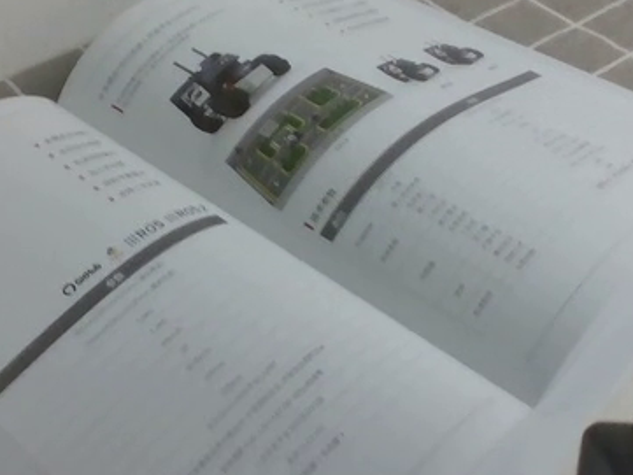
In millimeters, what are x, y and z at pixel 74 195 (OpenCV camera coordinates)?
(-110, -19, 473)

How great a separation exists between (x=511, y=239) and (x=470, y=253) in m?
0.018

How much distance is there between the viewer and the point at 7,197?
1.549 feet

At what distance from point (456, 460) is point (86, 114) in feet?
0.875

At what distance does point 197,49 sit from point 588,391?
0.255 meters

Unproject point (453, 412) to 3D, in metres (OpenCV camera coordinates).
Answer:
(0.051, 0.066, 0.403)

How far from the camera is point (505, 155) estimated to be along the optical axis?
487 mm

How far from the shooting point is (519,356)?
42.4 cm

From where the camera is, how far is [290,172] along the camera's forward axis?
485mm

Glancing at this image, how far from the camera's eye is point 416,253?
45.2 cm

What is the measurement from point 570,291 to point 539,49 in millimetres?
226

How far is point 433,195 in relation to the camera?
1.530 ft

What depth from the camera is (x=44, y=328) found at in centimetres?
42.4

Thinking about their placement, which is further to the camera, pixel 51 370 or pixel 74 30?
pixel 74 30

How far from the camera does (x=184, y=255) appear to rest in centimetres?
44.9

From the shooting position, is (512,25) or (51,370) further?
(512,25)

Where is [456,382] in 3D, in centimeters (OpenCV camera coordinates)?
(5.4, 5.6, 41.5)

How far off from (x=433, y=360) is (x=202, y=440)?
0.321 feet

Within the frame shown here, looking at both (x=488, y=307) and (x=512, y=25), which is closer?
(x=488, y=307)

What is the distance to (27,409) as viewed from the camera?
40.4 centimetres

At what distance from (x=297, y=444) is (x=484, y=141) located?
180 millimetres
